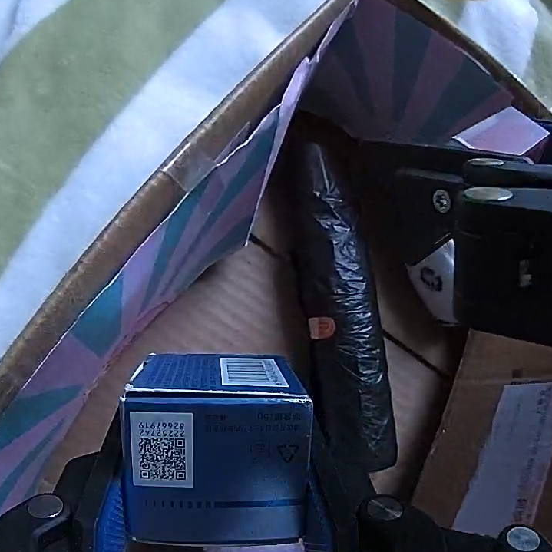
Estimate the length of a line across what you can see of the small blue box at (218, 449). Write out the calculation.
True size ~ 3.6 cm
Edge pixels: (123, 449), (309, 449)
Size in pixels = 309 - 123 = 186 px
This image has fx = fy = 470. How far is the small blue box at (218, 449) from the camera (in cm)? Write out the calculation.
Distance = focal length * true size / size in pixels = 470 * 3.6 / 186 = 9.1 cm
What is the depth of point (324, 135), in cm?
23.2
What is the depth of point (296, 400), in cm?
8.8
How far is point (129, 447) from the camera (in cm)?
8.8
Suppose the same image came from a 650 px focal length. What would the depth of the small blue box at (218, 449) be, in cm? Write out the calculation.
Distance = focal length * true size / size in pixels = 650 * 3.6 / 186 = 12.6 cm
